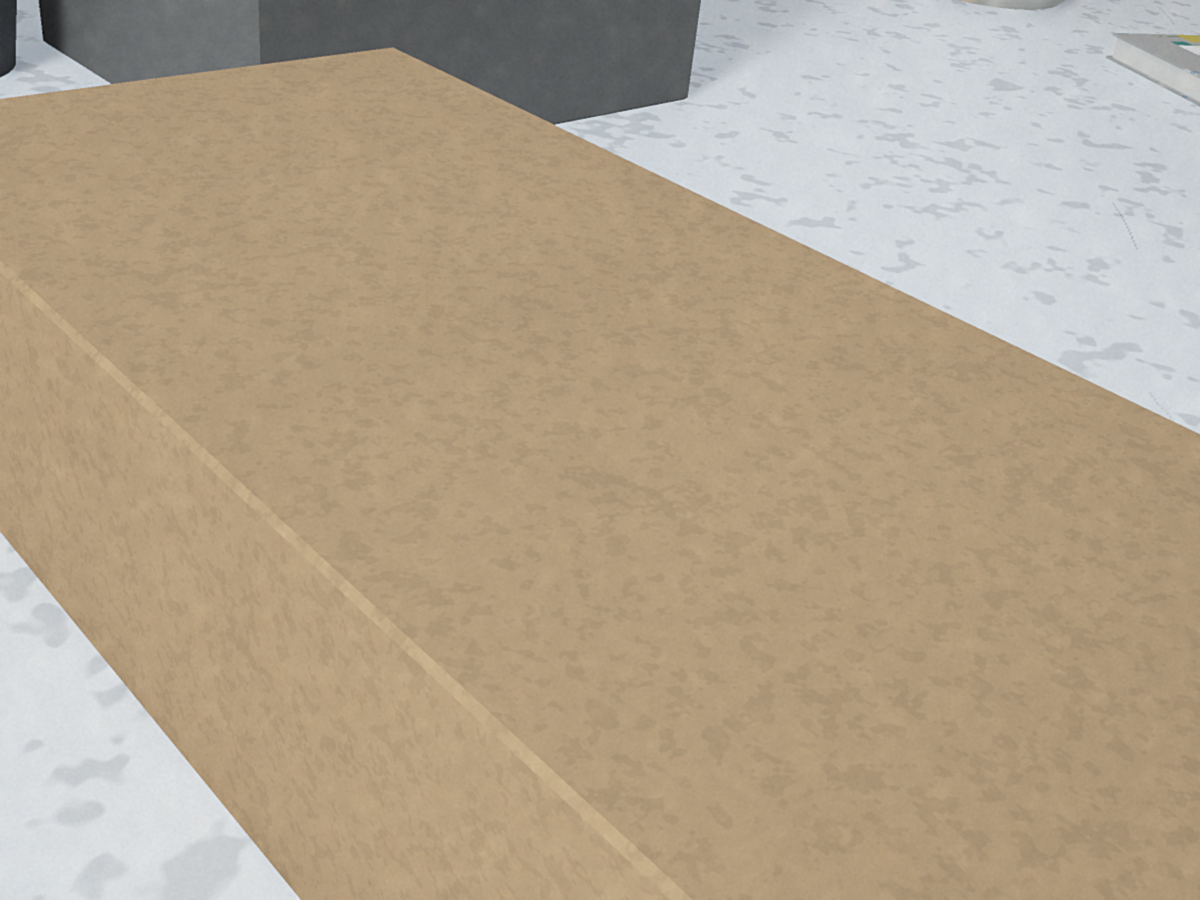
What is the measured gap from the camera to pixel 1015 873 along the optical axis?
0.10 meters

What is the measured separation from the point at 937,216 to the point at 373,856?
284 mm

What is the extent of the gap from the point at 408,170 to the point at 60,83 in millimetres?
226

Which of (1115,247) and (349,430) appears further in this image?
(1115,247)

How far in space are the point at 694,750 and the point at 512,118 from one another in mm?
159

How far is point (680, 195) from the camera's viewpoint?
222mm

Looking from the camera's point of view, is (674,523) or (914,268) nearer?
(674,523)

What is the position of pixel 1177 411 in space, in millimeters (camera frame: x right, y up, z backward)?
(124, 8, -291)

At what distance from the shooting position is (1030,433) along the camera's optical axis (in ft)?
0.54

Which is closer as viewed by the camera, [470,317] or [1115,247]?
[470,317]

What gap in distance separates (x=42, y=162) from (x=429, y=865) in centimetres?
13.2

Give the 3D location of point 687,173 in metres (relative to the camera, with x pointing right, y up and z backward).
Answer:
(0.025, 0.079, -0.385)

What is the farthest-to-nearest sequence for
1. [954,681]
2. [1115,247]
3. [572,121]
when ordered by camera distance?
1. [572,121]
2. [1115,247]
3. [954,681]

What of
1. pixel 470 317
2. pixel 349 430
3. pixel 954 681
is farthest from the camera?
pixel 470 317

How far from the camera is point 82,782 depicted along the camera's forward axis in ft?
0.57

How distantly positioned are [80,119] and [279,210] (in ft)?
0.16

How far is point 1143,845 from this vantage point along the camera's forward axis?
0.11m

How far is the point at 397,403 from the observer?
6.16 inches

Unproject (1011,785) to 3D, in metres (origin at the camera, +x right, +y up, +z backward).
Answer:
(0.035, -0.028, -0.114)

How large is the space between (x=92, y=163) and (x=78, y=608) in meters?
0.07

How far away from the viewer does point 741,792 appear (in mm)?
110

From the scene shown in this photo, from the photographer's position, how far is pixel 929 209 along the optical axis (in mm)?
380

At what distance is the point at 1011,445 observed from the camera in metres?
0.16
